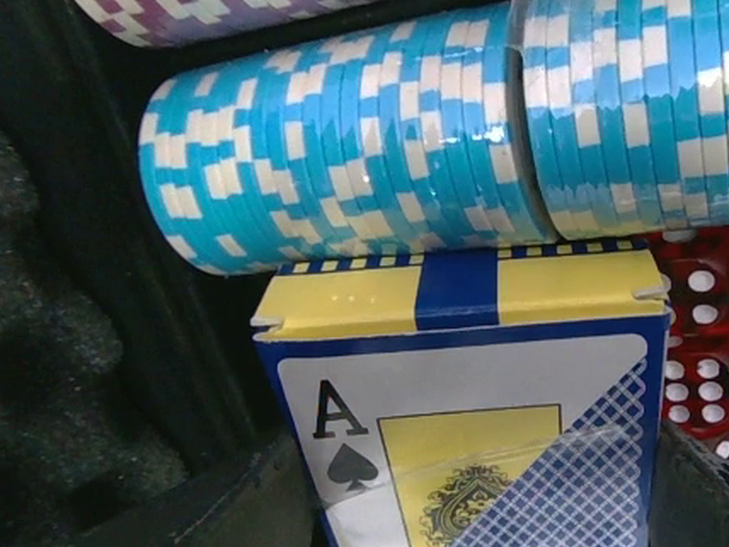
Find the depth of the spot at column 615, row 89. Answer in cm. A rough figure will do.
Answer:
10 centimetres
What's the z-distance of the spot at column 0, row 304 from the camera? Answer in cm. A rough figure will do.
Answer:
14 centimetres
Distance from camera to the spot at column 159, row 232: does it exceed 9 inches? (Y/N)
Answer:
N
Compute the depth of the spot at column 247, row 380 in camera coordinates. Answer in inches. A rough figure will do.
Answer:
6 inches
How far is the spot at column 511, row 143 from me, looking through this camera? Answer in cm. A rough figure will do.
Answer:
11 centimetres
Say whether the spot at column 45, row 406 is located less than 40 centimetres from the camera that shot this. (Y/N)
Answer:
Y
